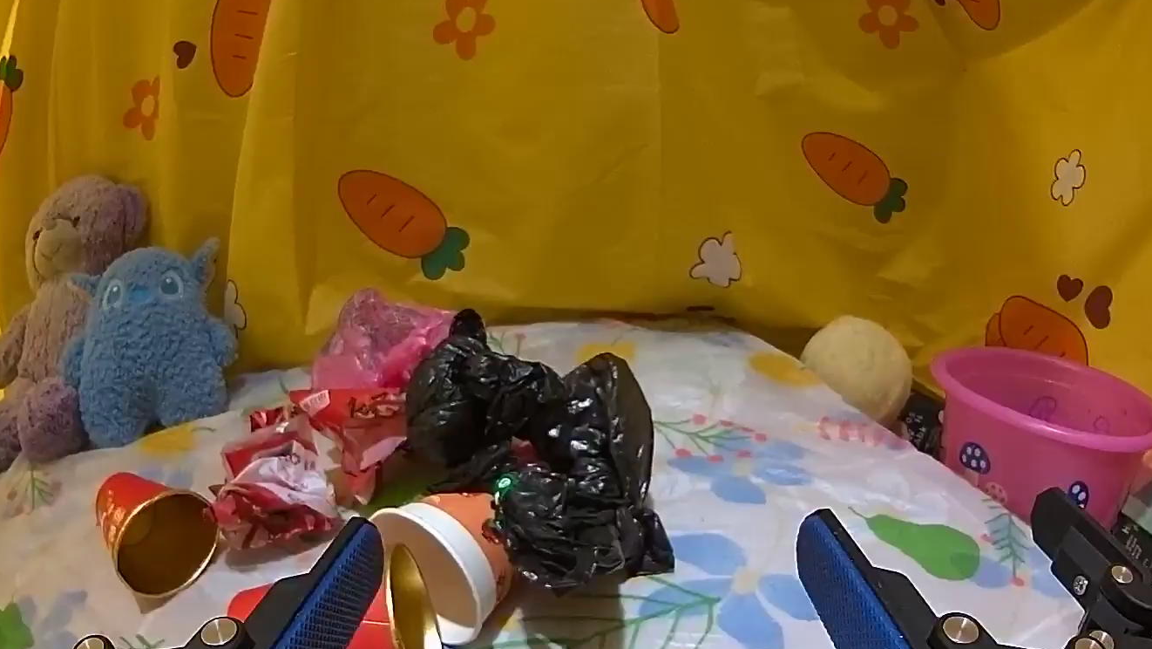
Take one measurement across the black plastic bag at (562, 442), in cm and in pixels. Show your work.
Physical size ≈ 12.5 cm
Edges: (435, 463), (652, 429)
Size in the image = √((652 − 435)² + (463 − 429)²) = 220 px
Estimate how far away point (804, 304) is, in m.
0.636
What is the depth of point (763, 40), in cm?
53.7
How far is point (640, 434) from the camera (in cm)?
30.4
